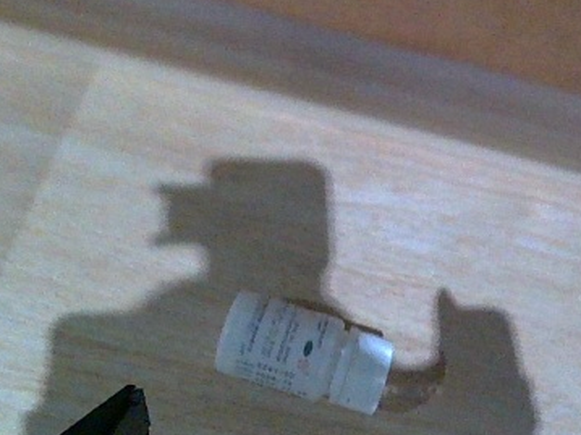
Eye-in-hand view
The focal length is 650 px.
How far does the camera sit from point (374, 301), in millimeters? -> 247 millimeters
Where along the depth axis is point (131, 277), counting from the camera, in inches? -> 9.9 inches
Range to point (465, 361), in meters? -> 0.237 meters
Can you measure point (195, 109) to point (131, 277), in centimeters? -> 7.8 centimeters
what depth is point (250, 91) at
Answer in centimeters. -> 28.4 centimeters
